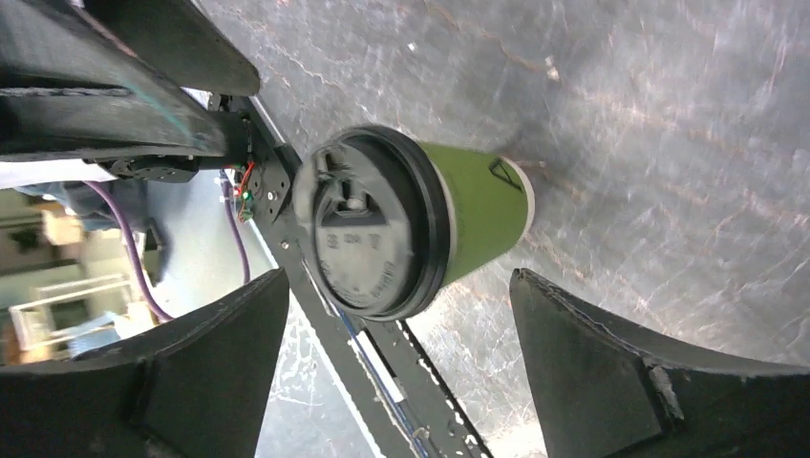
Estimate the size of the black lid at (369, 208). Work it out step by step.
Physical span ≈ 8.3 cm
Endpoints: (354, 129), (392, 319)
Span in pixels = √((392 − 354)² + (319 − 129)²) = 194 px
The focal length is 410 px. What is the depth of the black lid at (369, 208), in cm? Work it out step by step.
Depth = focal length × physical span ÷ span in pixels = 410 × 8.3 ÷ 194 = 17.5 cm
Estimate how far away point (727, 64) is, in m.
0.18
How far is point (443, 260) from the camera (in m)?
0.17
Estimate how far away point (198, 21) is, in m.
0.19
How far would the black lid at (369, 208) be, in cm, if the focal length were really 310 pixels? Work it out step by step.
Depth = focal length × physical span ÷ span in pixels = 310 × 8.3 ÷ 194 = 13.3 cm
